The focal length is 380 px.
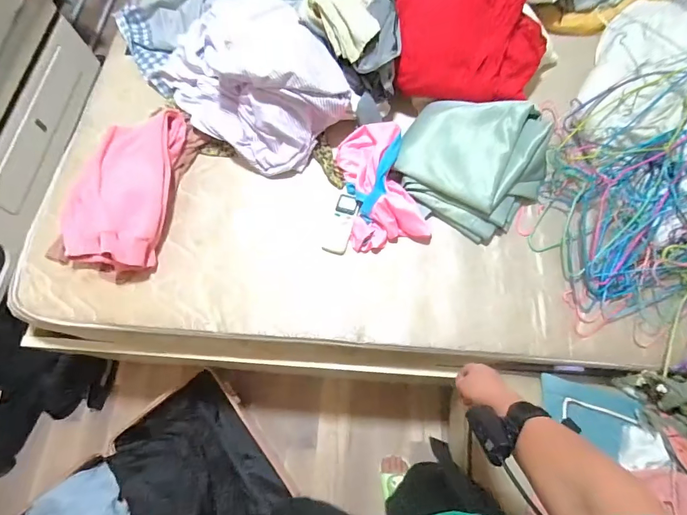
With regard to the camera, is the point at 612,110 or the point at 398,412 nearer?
the point at 612,110

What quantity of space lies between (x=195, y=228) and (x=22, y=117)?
1.018 m

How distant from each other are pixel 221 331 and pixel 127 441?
58.6 centimetres

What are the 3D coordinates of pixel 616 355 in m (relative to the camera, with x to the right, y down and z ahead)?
(0.616, 0.222, 0.841)

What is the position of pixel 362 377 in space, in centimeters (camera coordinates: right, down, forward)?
(6.5, 39.9, 127.6)

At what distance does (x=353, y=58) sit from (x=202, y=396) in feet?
3.530

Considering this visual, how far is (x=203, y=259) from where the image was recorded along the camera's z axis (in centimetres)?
95.1

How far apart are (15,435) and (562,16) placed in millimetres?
2145

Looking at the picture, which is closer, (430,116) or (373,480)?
(430,116)

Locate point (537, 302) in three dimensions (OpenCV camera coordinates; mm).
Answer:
(451, 105, 876)

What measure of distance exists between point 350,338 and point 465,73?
28.63 inches

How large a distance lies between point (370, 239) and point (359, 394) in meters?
0.602

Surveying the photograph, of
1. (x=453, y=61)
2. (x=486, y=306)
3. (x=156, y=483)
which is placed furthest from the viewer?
(x=156, y=483)

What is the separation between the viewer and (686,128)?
2.905ft

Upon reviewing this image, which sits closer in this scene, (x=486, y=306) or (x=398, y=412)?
(x=486, y=306)

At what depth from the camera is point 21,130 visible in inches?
56.92

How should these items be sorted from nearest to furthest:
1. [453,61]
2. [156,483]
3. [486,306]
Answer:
[486,306] → [453,61] → [156,483]

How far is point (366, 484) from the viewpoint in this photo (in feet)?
3.875

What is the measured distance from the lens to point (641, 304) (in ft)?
2.804

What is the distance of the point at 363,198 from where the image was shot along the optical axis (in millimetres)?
938

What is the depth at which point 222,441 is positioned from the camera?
120.9cm

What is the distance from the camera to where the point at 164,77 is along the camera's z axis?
1127mm

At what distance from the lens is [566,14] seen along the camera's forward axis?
3.757 feet
